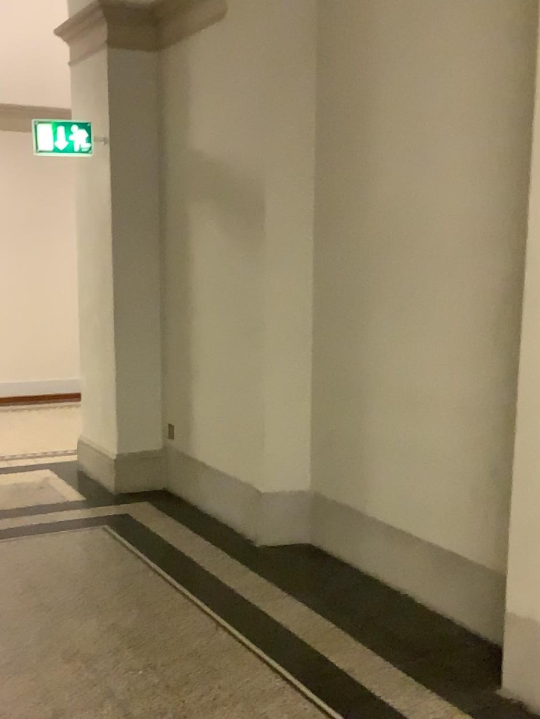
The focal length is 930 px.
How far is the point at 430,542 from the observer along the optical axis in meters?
4.10

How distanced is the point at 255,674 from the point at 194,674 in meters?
0.23

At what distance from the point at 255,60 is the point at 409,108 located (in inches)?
39.0

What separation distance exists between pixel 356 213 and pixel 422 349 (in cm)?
81

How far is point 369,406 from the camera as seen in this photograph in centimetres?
449

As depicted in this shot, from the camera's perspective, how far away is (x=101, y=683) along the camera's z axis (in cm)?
333

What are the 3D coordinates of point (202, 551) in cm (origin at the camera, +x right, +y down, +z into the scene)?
(-35, 101, 484)

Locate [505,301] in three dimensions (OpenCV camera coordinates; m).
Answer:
(0.91, -0.22, 3.66)

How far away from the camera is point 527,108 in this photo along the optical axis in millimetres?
3318

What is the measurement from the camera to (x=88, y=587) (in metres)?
4.31

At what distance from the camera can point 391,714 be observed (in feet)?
10.3

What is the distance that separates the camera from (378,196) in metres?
4.34

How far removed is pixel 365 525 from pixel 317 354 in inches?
36.4

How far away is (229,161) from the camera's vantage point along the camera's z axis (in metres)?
4.87

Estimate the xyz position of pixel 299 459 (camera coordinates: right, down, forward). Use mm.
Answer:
(155, 533, 4954)

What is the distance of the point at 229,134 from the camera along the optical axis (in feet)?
15.9
